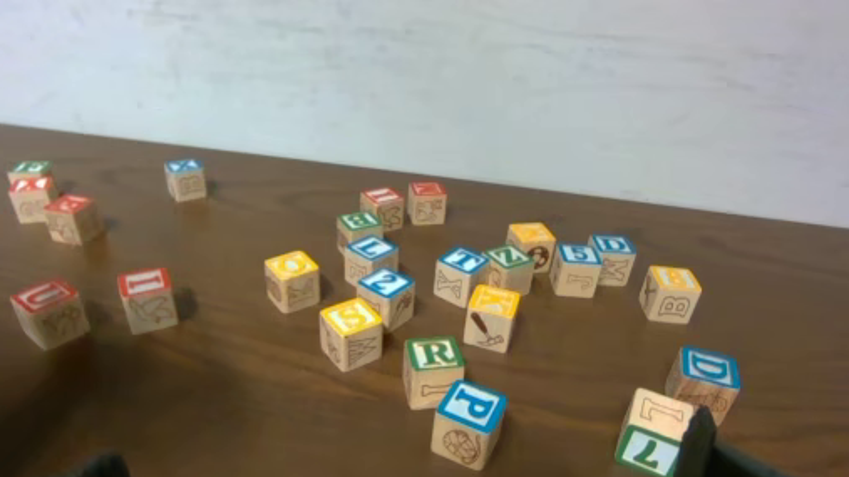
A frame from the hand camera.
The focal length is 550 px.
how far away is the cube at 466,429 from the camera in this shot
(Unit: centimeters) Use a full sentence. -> The cube at 466,429 lies at roughly 27.2 cm from the camera.
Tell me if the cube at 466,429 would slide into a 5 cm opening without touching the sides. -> yes
